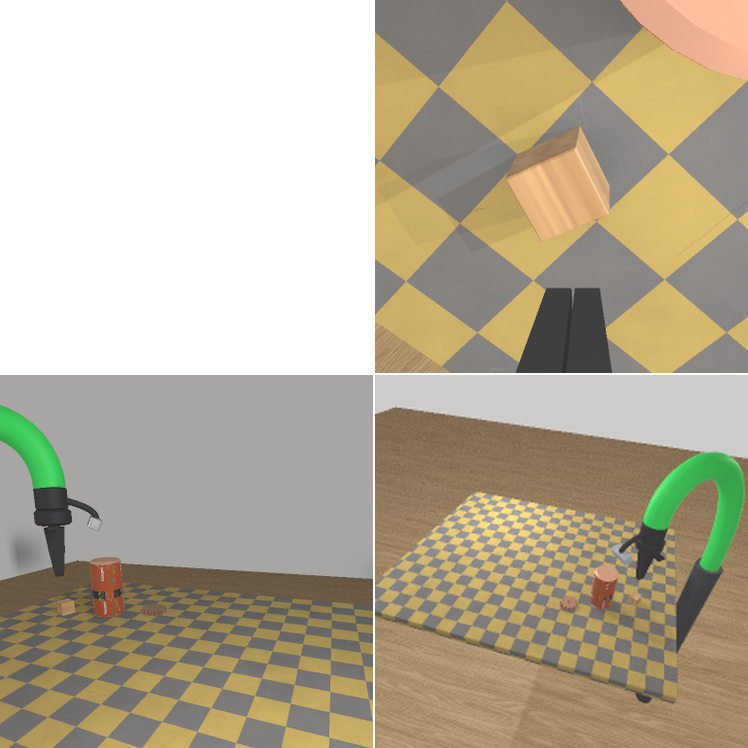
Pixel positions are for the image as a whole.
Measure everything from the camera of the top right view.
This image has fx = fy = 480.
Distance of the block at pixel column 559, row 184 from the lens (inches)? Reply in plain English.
Along the camera's viewing axis, the block at pixel column 559, row 184 is 6.8 inches out.

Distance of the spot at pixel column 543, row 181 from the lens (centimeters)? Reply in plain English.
In this image, the depth of the spot at pixel column 543, row 181 is roughly 17.2 centimeters.

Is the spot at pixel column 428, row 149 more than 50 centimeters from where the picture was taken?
No

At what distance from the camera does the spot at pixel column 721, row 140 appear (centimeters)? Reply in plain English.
In this image, the depth of the spot at pixel column 721, row 140 is roughly 18.9 centimeters.

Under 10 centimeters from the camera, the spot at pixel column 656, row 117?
No

